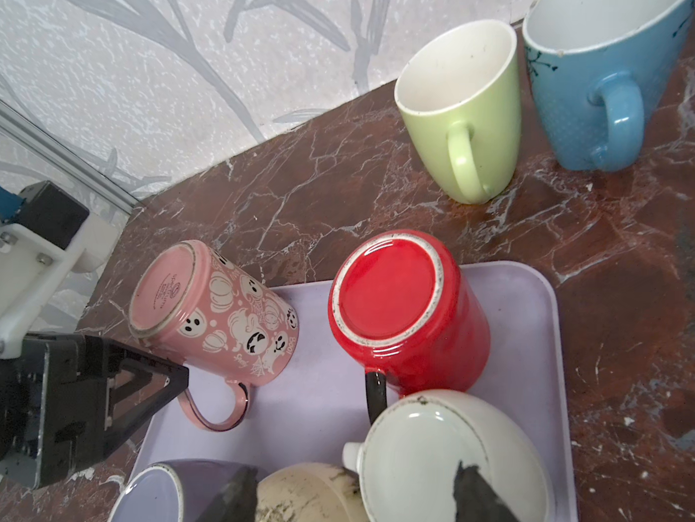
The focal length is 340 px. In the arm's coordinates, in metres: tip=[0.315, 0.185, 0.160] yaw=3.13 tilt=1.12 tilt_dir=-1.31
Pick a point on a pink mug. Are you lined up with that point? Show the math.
Pink mug: pixel (202, 311)
Where the gripper would land, going straight down: (404, 493)
Gap right in the picture ≈ -0.136 m
Gap up in the picture ≈ 0.110 m
Picture right, in the arm's axes = (cos(yaw), sin(yaw)) = (cos(3.13), sin(3.13)) = (-1.000, 0.012)
Picture up, in the arm's axes = (-sin(yaw), cos(yaw)) = (-0.012, -1.000)
Move = gap right · picture right + gap up · picture up = -0.136 · (-1.000, 0.012) + 0.110 · (-0.012, -1.000) = (0.135, -0.112) m
Goal = tip + move = (0.315, 0.185) + (0.135, -0.112) = (0.450, 0.073) m
Length of the move = √(0.135² + (-0.112)²) = 0.175 m
Lined up (within 0.02 m)? 0.175 ≥ 0.02, so no
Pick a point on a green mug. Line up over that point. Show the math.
Green mug: pixel (458, 83)
Where the gripper would land, going straight down: (404, 493)
Gap right in the picture ≈ 0.063 m
Gap up in the picture ≈ 0.267 m
Picture right, in the arm's axes = (cos(yaw), sin(yaw)) = (cos(3.13), sin(3.13)) = (-1.000, 0.012)
Picture up, in the arm's axes = (-sin(yaw), cos(yaw)) = (-0.012, -1.000)
Move = gap right · picture right + gap up · picture up = 0.063 · (-1.000, 0.012) + 0.267 · (-0.012, -1.000) = (-0.066, -0.266) m
Goal = tip + move = (0.315, 0.185) + (-0.066, -0.266) = (0.249, -0.081) m
Length of the move = √((-0.066)² + (-0.266)²) = 0.274 m
Lined up already (within 0.02 m)? 0.274 ≥ 0.02, so no
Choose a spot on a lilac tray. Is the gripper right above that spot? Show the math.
Lilac tray: pixel (308, 409)
Where the gripper would land, going straight down: (404, 493)
Gap right in the picture ≈ -0.120 m
Gap up in the picture ≈ 0.070 m
Picture right, in the arm's axes = (cos(yaw), sin(yaw)) = (cos(3.13), sin(3.13)) = (-1.000, 0.012)
Picture up, in the arm's axes = (-sin(yaw), cos(yaw)) = (-0.012, -1.000)
Move = gap right · picture right + gap up · picture up = -0.120 · (-1.000, 0.012) + 0.070 · (-0.012, -1.000) = (0.119, -0.071) m
Goal = tip + move = (0.315, 0.185) + (0.119, -0.071) = (0.434, 0.114) m
Length of the move = √(0.119² + (-0.071)²) = 0.139 m
Lined up (within 0.02 m)? 0.139 ≥ 0.02, so no
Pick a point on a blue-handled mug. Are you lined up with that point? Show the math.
Blue-handled mug: pixel (597, 31)
Where the gripper would land, going straight down: (404, 493)
Gap right in the picture ≈ 0.152 m
Gap up in the picture ≈ 0.250 m
Picture right, in the arm's axes = (cos(yaw), sin(yaw)) = (cos(3.13), sin(3.13)) = (-1.000, 0.012)
Picture up, in the arm's axes = (-sin(yaw), cos(yaw)) = (-0.012, -1.000)
Move = gap right · picture right + gap up · picture up = 0.152 · (-1.000, 0.012) + 0.250 · (-0.012, -1.000) = (-0.155, -0.248) m
Goal = tip + move = (0.315, 0.185) + (-0.155, -0.248) = (0.160, -0.063) m
Length of the move = √((-0.155)² + (-0.248)²) = 0.292 m
Lined up (within 0.02 m)? 0.292 ≥ 0.02, so no
